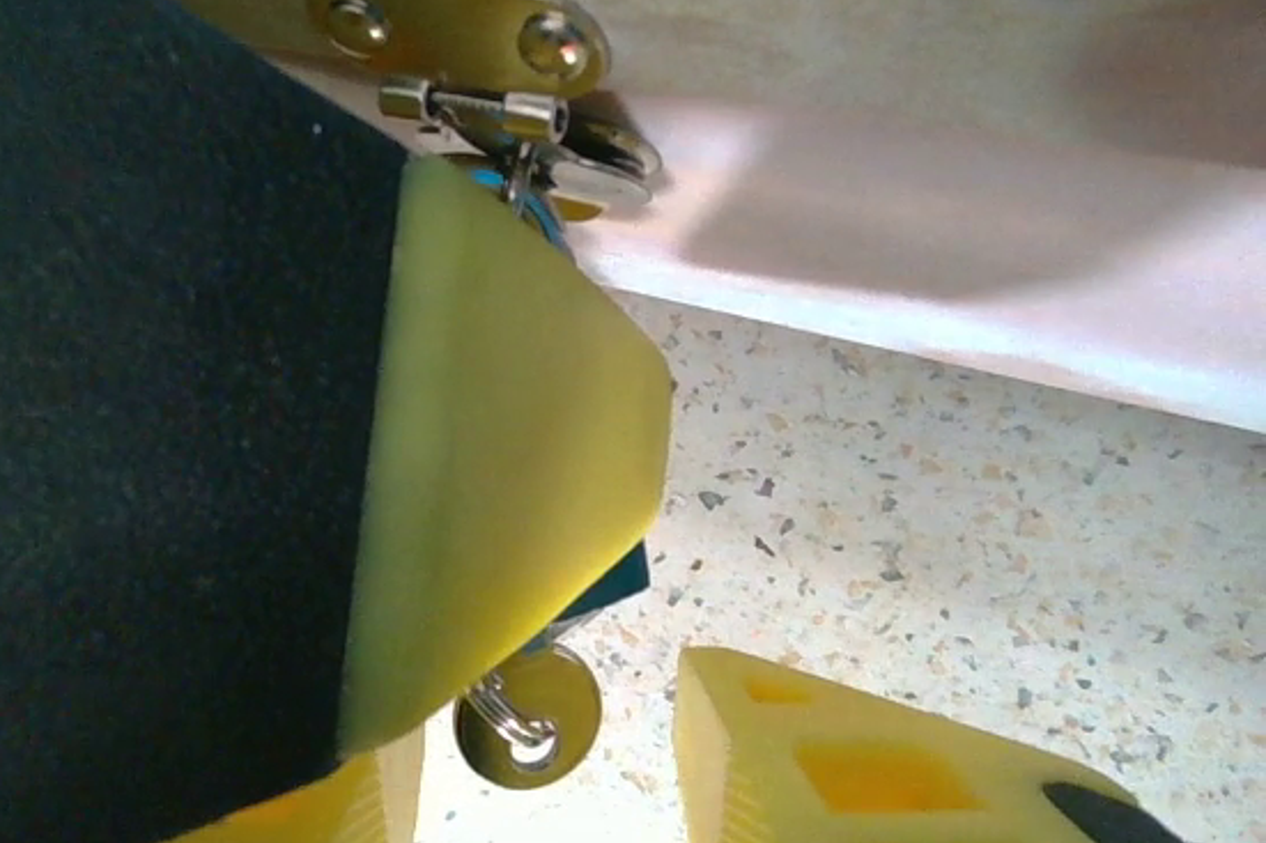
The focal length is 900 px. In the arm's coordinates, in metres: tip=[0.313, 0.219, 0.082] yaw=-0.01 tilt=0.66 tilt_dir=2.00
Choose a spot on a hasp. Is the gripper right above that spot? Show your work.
Hasp: at (465, 26)
Spot straight below the gripper: (547, 692)
Gap right in the image ≈ 0.003 m
Gap up in the image ≈ 0.058 m
Image right, in the arm's axes = (cos(yaw), sin(yaw)) = (cos(-0.01), sin(-0.01)) = (1.000, -0.010)
Image up, in the arm's axes = (-sin(yaw), cos(yaw)) = (0.010, 1.000)
Move = gap right × image right + gap up × image up = 0.003 × (1.000, -0.010) + 0.058 × (0.010, 1.000) = (0.004, 0.058) m
Target = tip + move = (0.313, 0.219) + (0.004, 0.058) = (0.317, 0.277) m
Distance to move = √(0.004² + 0.058²) = 0.058 m
Lined up (within 0.02 m)? 0.058 ≥ 0.02, so no
